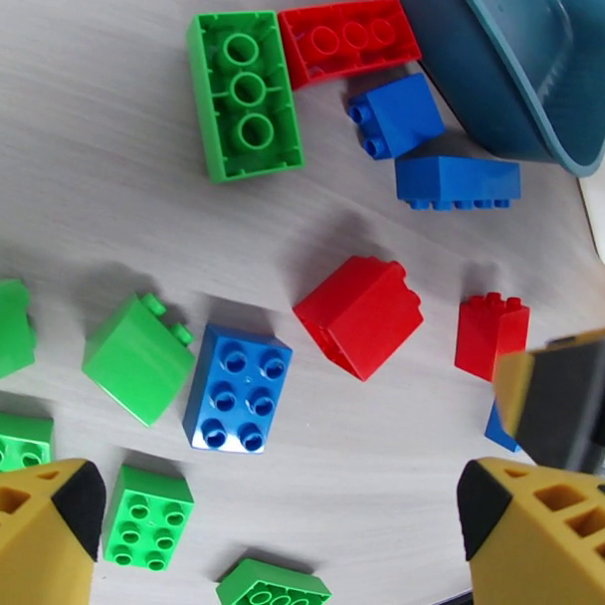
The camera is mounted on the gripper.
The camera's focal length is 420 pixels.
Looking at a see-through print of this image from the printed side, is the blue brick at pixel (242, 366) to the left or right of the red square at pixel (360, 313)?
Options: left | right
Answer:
left
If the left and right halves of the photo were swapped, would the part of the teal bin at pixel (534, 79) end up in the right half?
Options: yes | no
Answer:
no
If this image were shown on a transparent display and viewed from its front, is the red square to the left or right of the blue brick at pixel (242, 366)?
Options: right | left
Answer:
right
